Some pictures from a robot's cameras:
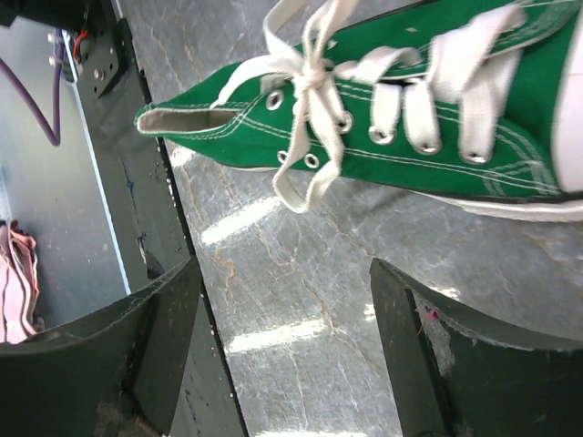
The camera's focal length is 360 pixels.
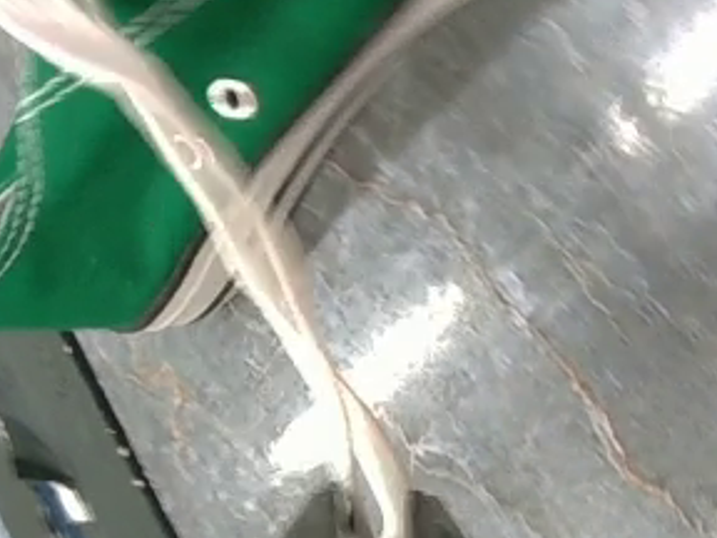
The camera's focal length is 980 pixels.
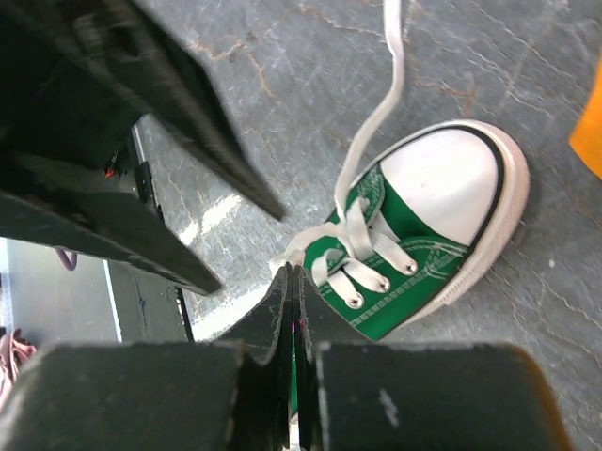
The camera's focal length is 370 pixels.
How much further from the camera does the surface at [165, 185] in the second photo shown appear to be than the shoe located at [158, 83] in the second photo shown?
Approx. 4.9 centimetres
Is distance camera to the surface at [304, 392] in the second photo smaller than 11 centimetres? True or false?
False
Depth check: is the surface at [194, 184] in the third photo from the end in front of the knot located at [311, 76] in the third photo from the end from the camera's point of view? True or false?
False
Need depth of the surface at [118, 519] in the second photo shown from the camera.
Approx. 33.3 centimetres
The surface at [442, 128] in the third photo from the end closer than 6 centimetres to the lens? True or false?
False
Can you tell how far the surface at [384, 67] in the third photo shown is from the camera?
Approx. 25.8 centimetres
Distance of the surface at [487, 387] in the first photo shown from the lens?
Approx. 6.3 centimetres
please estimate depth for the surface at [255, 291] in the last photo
Approx. 31.7 centimetres
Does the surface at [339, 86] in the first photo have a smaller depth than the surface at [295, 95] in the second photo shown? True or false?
True
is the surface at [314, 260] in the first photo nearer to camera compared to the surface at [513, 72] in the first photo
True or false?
False
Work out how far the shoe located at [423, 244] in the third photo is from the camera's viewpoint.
Approx. 18.9 centimetres
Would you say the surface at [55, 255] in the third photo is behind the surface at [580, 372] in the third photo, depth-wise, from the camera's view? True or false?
True
